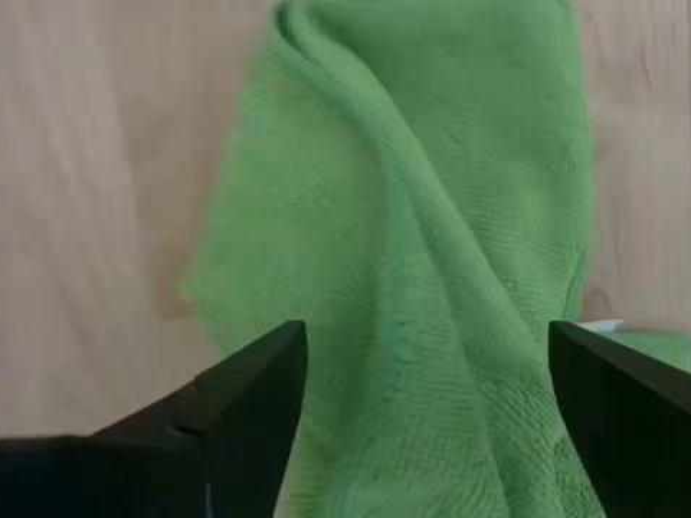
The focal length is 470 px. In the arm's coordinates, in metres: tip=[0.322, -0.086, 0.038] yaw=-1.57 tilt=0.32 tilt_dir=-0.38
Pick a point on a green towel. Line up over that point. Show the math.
Green towel: at (411, 245)
Spot straight below the gripper: (405, 314)
Offset right in the picture ~ 0.002 m
Offset up in the picture ~ 0.021 m
Picture right, in the arm's axes = (cos(yaw), sin(yaw)) = (cos(-1.57), sin(-1.57)) = (0.001, -1.000)
Picture up, in the arm's axes = (-sin(yaw), cos(yaw)) = (1.000, 0.001)
Move = offset right * picture right + offset up * picture up = 0.002 * (0.001, -1.000) + 0.021 * (1.000, 0.001) = (0.021, -0.002) m
Target = tip + move = (0.322, -0.086) + (0.021, -0.002) = (0.343, -0.088) m
Distance to move = sqrt(0.021**2 + (-0.002)**2) = 0.021 m
Lined up to begin with (within 0.02 m)? 0.021 >= 0.02, so no
